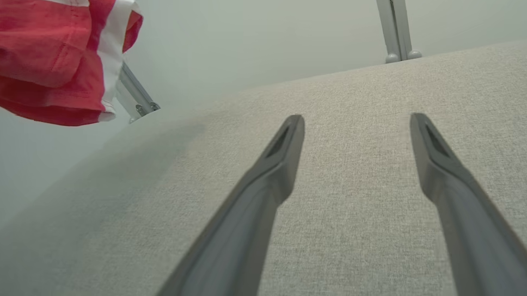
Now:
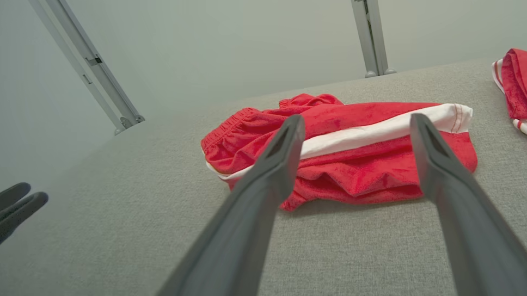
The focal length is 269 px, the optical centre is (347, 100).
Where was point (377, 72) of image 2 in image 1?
[399, 55]
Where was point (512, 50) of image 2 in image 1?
out of view
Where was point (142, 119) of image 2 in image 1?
[157, 107]
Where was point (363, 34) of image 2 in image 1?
[384, 12]
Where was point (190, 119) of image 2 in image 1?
[197, 112]
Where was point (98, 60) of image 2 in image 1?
hidden
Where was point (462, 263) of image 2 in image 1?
on the gripper
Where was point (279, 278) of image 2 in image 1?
out of view
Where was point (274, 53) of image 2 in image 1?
[287, 35]
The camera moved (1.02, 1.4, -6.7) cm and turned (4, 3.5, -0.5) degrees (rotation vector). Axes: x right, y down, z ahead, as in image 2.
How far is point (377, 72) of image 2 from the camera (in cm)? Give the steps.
Same point in image 1: (399, 55)
Lens distortion: small
Without the rotation = (399, 55) rotated by (-4, -3.5, 0.5) degrees = (382, 75)
Disparity in x = 382 - 377 = 5 px, too small to triangulate
Depth by eye ≈ 89.9 cm
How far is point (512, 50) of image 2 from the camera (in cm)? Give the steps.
Same point in image 1: out of view, so can't triangulate
Depth by eye ≈ 34.7 cm
